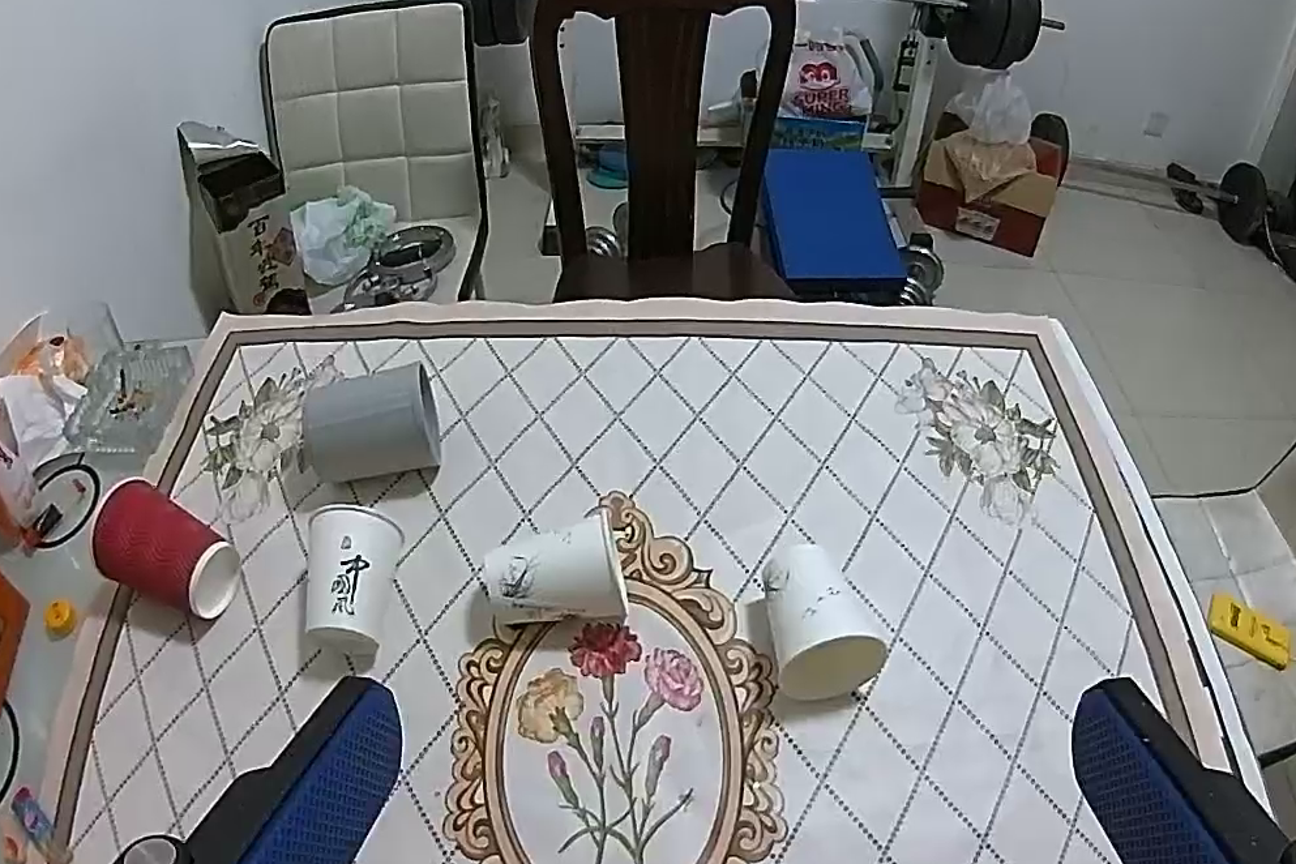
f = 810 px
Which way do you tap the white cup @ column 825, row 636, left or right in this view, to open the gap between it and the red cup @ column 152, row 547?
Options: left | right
right
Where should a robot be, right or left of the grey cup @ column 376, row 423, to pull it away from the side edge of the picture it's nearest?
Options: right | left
right
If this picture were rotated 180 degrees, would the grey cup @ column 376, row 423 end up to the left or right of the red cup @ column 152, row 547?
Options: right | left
left
